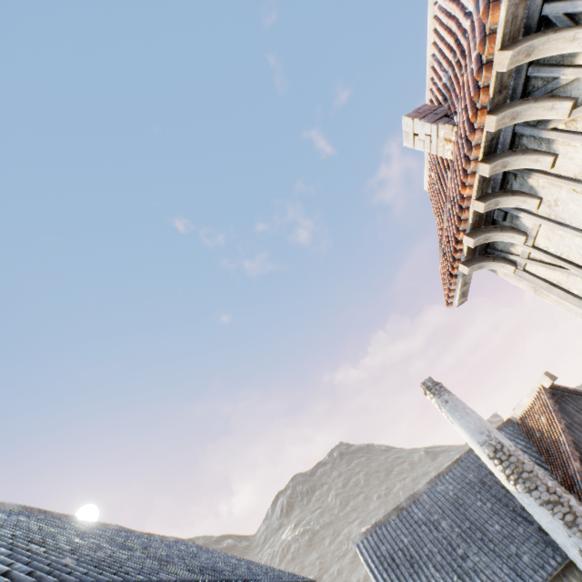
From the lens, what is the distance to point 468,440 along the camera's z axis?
9023 mm

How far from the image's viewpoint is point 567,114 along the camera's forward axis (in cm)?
264

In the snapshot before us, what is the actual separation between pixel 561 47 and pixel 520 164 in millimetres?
1022

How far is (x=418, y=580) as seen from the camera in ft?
27.1

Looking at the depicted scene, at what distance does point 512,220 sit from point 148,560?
21.9 ft

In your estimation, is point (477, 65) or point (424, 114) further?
point (424, 114)

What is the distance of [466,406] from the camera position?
9.45 m

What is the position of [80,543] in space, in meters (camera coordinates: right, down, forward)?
(-2.76, 3.31, 3.82)

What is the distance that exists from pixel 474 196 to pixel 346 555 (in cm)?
7064

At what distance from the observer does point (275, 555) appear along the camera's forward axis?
68.5 meters

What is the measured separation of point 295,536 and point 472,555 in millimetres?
81724

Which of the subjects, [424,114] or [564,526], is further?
[564,526]

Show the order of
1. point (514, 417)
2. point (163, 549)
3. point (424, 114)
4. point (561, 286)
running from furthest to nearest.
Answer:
point (514, 417), point (163, 549), point (424, 114), point (561, 286)

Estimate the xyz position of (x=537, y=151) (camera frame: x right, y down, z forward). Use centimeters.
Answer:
(260, -147, 307)

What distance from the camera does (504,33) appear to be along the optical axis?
2475 millimetres

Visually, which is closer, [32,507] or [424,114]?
[424,114]

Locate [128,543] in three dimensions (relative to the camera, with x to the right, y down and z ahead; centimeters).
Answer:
(-287, 446, 514)

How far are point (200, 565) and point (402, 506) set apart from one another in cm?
853

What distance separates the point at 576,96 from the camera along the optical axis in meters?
2.60

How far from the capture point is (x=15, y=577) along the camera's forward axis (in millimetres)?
1919

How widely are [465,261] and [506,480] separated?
7647 millimetres

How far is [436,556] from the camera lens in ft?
28.4

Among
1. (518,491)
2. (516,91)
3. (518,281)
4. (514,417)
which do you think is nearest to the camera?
(516,91)
